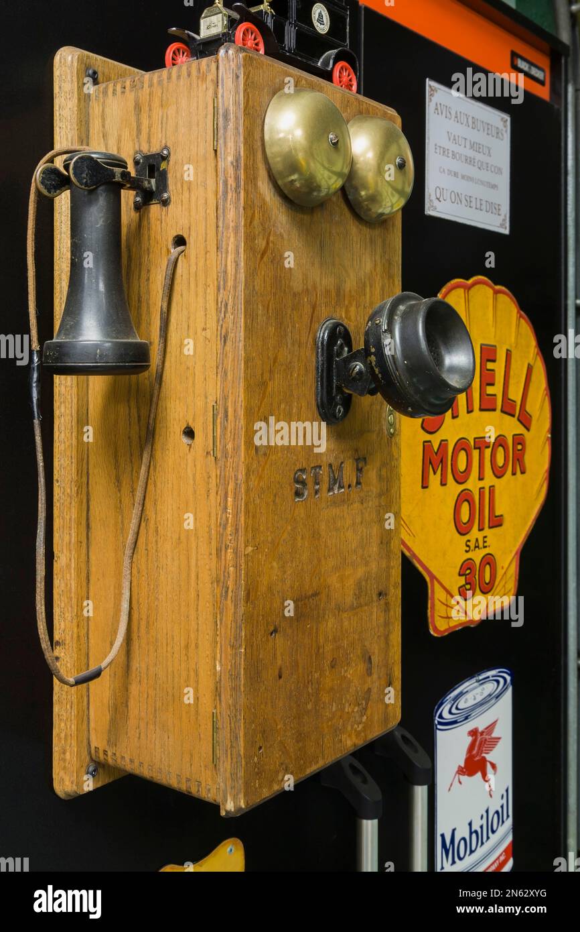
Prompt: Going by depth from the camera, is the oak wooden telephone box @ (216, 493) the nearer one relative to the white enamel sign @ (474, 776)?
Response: yep

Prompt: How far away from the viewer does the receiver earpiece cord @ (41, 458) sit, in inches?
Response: 34.7in

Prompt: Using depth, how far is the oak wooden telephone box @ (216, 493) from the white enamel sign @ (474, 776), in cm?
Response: 69.6cm

